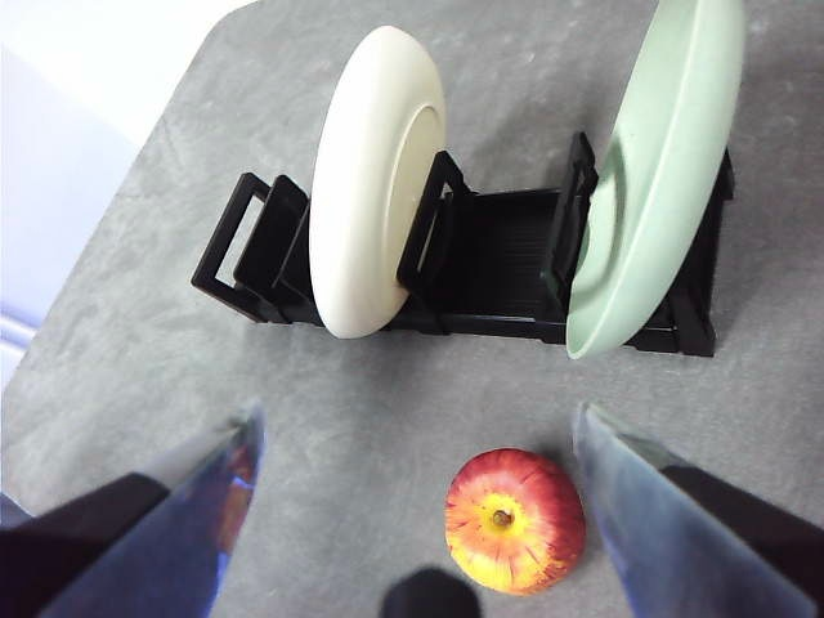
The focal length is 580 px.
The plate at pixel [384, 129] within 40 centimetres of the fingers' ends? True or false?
True
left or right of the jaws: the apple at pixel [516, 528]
Right for the apple at pixel [516, 528].
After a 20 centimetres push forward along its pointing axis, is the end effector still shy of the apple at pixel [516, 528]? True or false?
False
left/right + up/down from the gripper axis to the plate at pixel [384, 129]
To center the plate at pixel [384, 129] on the tool axis, the gripper moves 1.9 centimetres to the left and 4.9 centimetres up.
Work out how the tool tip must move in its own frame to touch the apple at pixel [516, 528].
Move the gripper 4.6 centimetres to the right, 13.0 centimetres down and 10.9 centimetres forward.
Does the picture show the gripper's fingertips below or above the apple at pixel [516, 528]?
In the picture, the gripper's fingertips are above the apple at pixel [516, 528].
